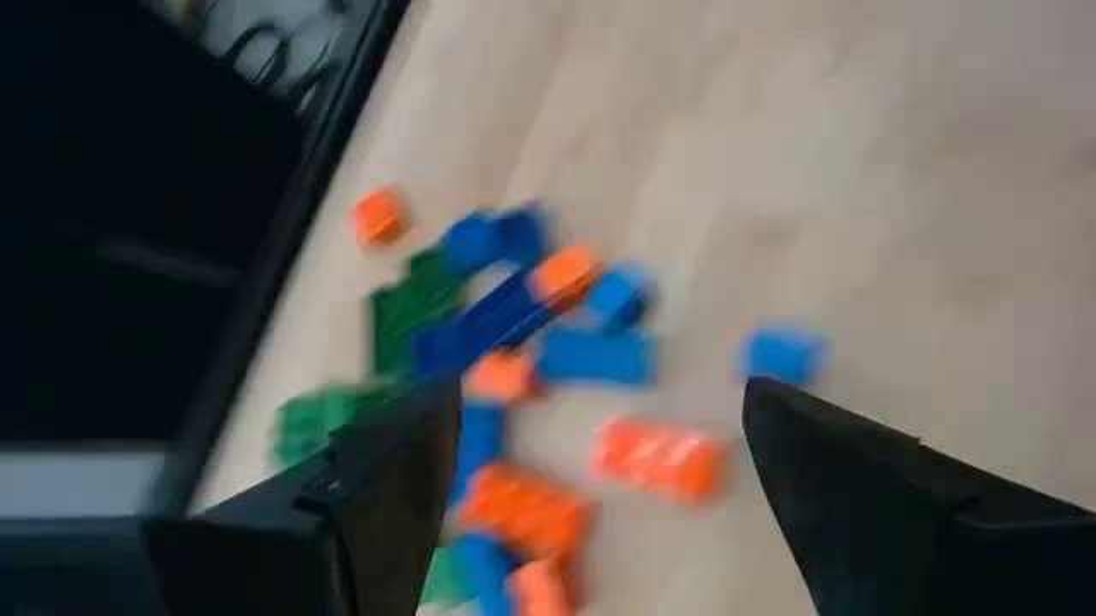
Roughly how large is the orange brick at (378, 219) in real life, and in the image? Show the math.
Real size ≈ 3.6 cm
Edge pixels: (369, 195), (387, 242)
Size in the image = √((387 - 369)² + (242 - 195)²) = 50 px
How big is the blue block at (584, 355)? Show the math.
Real size ≈ 6.7 cm
Edge pixels: (540, 353), (655, 359)
Size in the image = √((655 - 540)² + (359 - 353)²) = 115 px
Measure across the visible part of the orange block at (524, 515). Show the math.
Real size ≈ 3.9 cm
Edge pixels: (511, 545), (541, 478)
Size in the image = √((541 - 511)² + (545 - 478)²) = 73 px
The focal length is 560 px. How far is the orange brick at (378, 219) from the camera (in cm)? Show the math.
Depth = focal length · real size / size in the image = 560 · 3.6 / 50 = 40.3 cm
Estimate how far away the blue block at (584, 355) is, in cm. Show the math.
Depth = focal length · real size / size in the image = 560 · 6.7 / 115 = 32.6 cm
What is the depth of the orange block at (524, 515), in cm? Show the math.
Depth = focal length · real size / size in the image = 560 · 3.9 / 73 = 29.9 cm
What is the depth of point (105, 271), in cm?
121.0
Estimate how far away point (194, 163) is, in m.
1.323
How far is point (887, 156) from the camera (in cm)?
29.7
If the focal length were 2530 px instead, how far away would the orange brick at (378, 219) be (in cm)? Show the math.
Depth = focal length · real size / size in the image = 2530 · 3.6 / 50 = 182.2 cm
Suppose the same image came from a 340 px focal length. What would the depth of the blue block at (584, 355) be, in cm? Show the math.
Depth = focal length · real size / size in the image = 340 · 6.7 / 115 = 19.8 cm
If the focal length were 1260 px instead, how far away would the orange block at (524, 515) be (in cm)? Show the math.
Depth = focal length · real size / size in the image = 1260 · 3.9 / 73 = 67.3 cm
